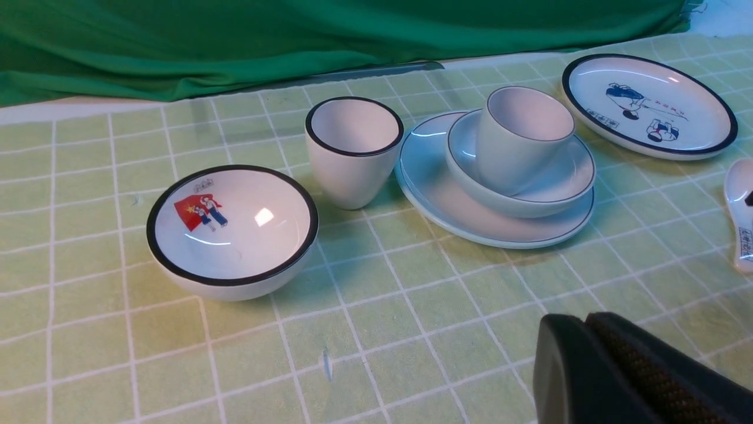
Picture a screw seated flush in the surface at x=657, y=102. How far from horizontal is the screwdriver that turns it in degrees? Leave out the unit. 87
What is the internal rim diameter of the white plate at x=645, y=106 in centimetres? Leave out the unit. 17.6
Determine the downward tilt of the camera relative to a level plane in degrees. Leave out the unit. 45
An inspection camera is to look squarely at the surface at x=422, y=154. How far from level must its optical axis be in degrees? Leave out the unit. 71
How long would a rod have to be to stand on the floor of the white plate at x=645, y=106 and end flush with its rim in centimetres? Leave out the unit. 1.7
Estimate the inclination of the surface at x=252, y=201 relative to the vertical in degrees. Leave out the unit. 27
